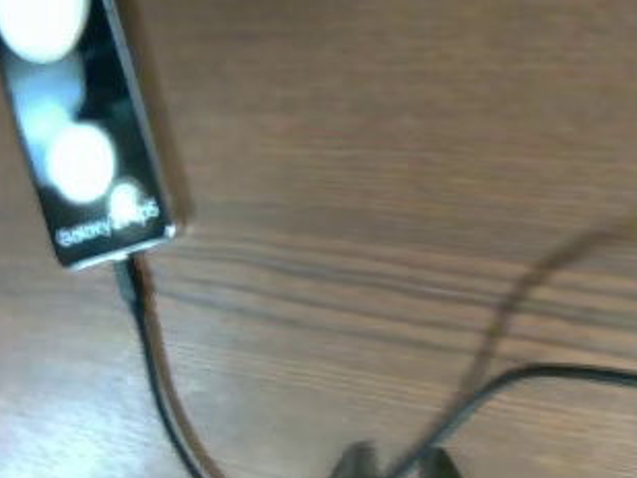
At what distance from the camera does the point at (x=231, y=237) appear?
28.7 cm.
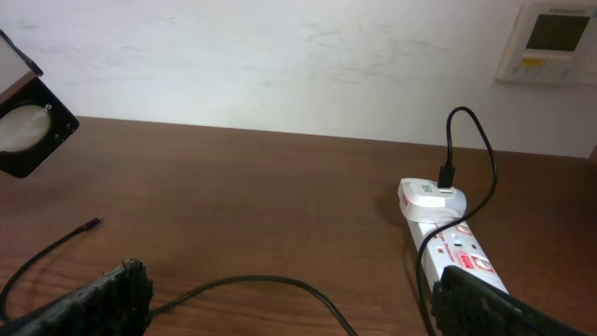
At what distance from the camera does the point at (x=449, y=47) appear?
52.8 cm.
